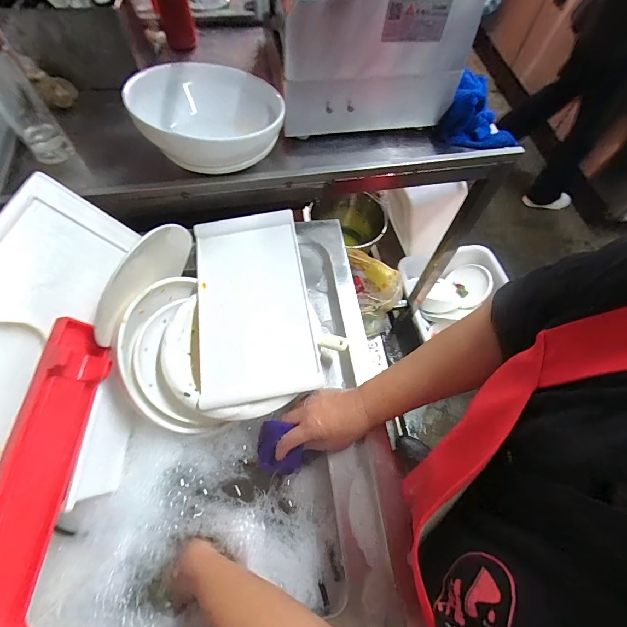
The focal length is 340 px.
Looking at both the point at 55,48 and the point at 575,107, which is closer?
the point at 55,48

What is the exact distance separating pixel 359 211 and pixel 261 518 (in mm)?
1211

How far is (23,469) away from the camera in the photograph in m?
0.414

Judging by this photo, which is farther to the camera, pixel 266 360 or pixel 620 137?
pixel 620 137

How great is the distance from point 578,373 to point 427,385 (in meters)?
0.193

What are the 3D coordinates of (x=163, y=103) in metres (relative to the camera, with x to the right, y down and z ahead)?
(-0.247, -0.345, 0.559)

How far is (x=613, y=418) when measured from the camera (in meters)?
0.187

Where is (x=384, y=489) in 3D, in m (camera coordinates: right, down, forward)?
(0.095, 0.234, 0.451)

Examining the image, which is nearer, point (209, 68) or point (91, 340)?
point (91, 340)

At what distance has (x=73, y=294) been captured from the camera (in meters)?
0.544

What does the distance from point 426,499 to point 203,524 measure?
0.327 metres

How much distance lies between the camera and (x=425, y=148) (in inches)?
27.40

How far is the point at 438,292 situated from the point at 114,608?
1.310 meters

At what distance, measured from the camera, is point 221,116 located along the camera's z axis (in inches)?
24.04

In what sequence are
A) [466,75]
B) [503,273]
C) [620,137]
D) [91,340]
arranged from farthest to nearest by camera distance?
[620,137]
[503,273]
[466,75]
[91,340]

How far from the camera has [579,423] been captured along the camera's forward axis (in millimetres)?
204

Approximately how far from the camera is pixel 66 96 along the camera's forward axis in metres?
0.649

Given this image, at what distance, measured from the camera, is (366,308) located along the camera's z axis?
106.7 centimetres

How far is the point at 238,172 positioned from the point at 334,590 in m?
0.628

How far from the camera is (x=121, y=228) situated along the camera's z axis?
53.9 centimetres

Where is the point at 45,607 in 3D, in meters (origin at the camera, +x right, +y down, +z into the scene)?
(-0.332, 0.363, 0.421)

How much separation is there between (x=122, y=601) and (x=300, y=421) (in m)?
0.316

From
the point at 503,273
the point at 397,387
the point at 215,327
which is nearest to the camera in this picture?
the point at 397,387
